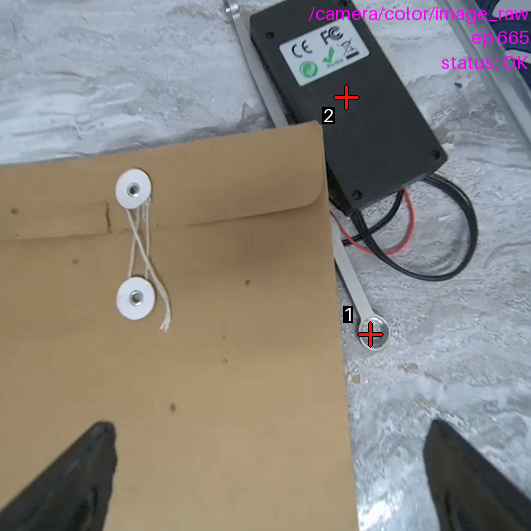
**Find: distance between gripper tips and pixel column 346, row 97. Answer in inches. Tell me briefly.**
7.7 in, roughly.

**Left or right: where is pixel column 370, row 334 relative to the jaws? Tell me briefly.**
Right for pixel column 370, row 334.

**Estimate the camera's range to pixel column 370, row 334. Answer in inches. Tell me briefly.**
8.6 in or so.

